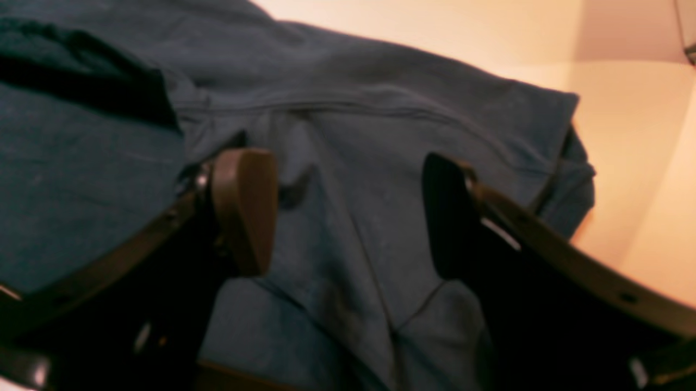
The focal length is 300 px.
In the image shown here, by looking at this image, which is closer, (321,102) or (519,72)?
(321,102)

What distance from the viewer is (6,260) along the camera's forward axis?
0.505ft

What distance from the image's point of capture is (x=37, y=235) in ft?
0.519

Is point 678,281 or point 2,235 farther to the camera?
point 678,281

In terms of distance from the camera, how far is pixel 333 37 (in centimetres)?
20.2

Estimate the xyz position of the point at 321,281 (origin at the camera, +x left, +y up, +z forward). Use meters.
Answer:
(0.016, -0.050, 0.174)

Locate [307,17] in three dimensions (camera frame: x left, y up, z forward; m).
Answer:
(0.028, 0.123, 0.203)

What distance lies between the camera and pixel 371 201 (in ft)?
0.614

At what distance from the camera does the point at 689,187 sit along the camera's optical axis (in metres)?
0.236

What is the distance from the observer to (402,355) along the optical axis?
0.176m

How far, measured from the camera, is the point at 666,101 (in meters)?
0.246

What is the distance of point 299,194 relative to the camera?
17.3cm

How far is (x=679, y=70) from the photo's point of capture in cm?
25.5

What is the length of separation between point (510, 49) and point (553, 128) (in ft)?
0.228

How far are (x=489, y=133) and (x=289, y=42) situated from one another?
0.150 meters

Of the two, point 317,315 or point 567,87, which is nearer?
point 317,315

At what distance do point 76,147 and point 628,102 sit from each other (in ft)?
1.284

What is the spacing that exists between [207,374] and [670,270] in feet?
1.068

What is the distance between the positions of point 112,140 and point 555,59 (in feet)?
1.034

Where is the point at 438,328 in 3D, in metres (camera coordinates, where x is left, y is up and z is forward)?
(-0.055, -0.081, 0.182)

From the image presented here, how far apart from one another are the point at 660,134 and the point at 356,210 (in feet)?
0.861
